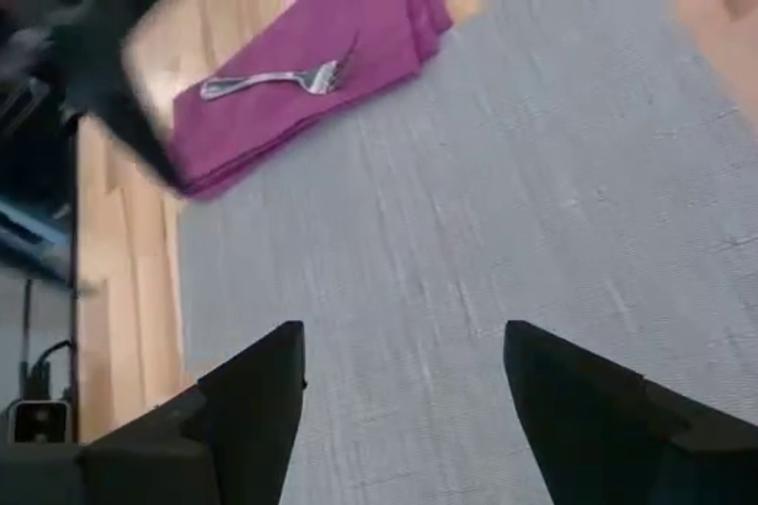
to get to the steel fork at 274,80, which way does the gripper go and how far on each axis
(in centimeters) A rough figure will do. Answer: left: 8 cm, then up: 6 cm, then forward: 29 cm
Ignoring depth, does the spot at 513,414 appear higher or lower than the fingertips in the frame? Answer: lower
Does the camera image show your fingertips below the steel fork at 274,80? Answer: yes
